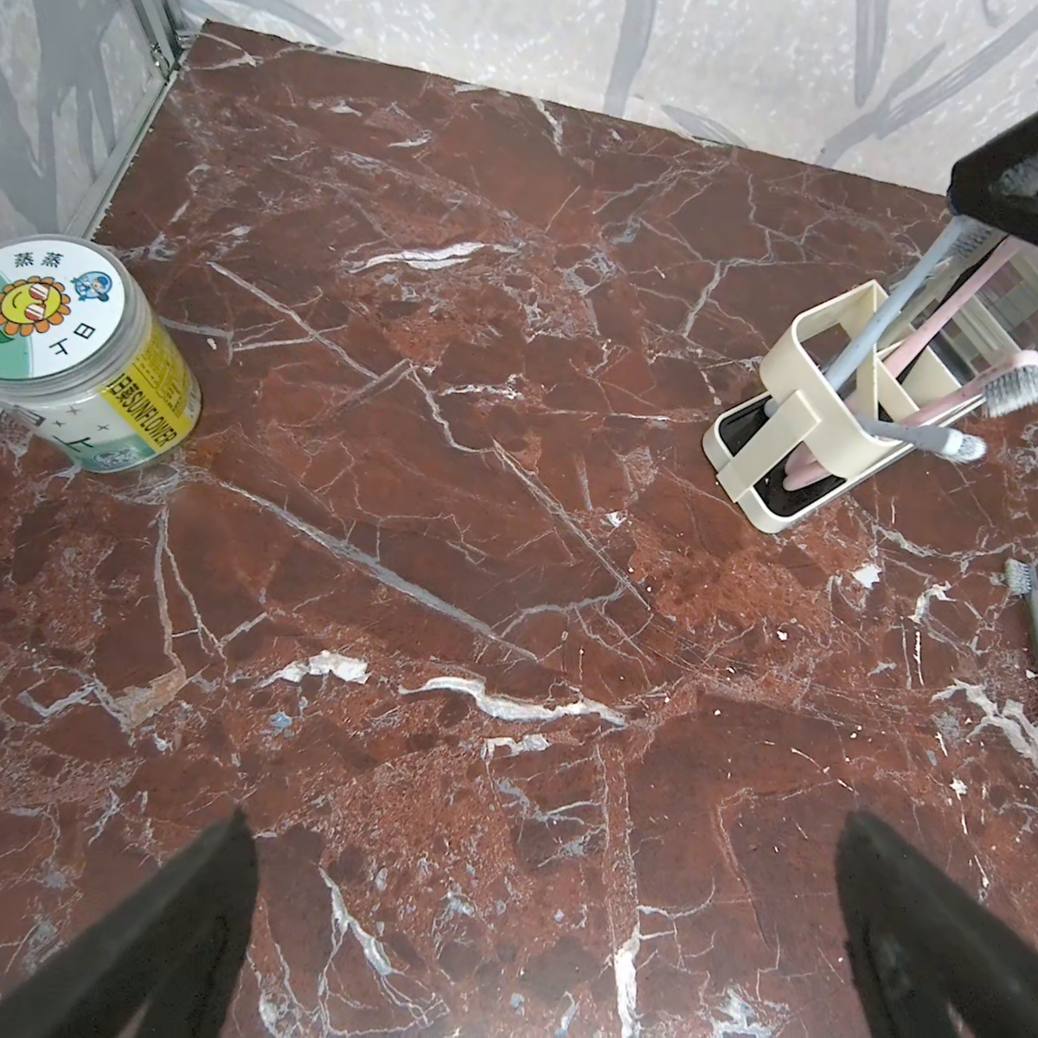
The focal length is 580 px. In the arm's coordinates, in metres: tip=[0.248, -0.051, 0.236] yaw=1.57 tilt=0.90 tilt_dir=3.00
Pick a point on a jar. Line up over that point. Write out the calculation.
Jar: at (51, 350)
Going straight down, the gripper lands at: (467, 808)
Offset right in the image ~ -0.202 m
Offset up in the image ~ 0.181 m
Image right, in the arm's axes = (cos(yaw), sin(yaw)) = (cos(1.57), sin(1.57)) = (0.001, 1.000)
Image up, in the arm's axes = (-sin(yaw), cos(yaw)) = (-1.000, 0.001)
Move = offset right * image right + offset up * image up = -0.202 * (0.001, 1.000) + 0.181 * (-1.000, 0.001) = (-0.181, -0.202) m
New position = tip + move = (0.248, -0.051) + (-0.181, -0.202) = (0.067, -0.253) m
Length of the move = sqrt((-0.181)**2 + (-0.202)**2) = 0.271 m
Lined up before moving (within 0.02 m)? 0.271 >= 0.02, so no
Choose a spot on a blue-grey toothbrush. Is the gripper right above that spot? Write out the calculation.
Blue-grey toothbrush: at (893, 304)
Going straight down, the gripper lands at: (467, 808)
Offset right in the image ~ 0.182 m
Offset up in the image ~ 0.202 m
Image right, in the arm's axes = (cos(yaw), sin(yaw)) = (cos(1.57), sin(1.57)) = (0.001, 1.000)
Image up, in the arm's axes = (-sin(yaw), cos(yaw)) = (-1.000, 0.001)
Move = offset right * image right + offset up * image up = 0.182 * (0.001, 1.000) + 0.202 * (-1.000, 0.001) = (-0.202, 0.182) m
New position = tip + move = (0.248, -0.051) + (-0.202, 0.182) = (0.046, 0.131) m
Length of the move = sqrt((-0.202)**2 + 0.182**2) = 0.272 m
Lined up (within 0.02 m)? 0.272 >= 0.02, so no
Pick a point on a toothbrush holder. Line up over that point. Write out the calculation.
Toothbrush holder: at (795, 354)
Going straight down, the gripper lands at: (467, 808)
Offset right in the image ~ 0.153 m
Offset up in the image ~ 0.200 m
Image right, in the arm's axes = (cos(yaw), sin(yaw)) = (cos(1.57), sin(1.57)) = (0.001, 1.000)
Image up, in the arm's axes = (-sin(yaw), cos(yaw)) = (-1.000, 0.001)
Move = offset right * image right + offset up * image up = 0.153 * (0.001, 1.000) + 0.200 * (-1.000, 0.001) = (-0.200, 0.153) m
New position = tip + move = (0.248, -0.051) + (-0.200, 0.153) = (0.048, 0.102) m
Length of the move = sqrt((-0.200)**2 + 0.153**2) = 0.252 m
Lined up before moving (within 0.02 m)? 0.252 >= 0.02, so no
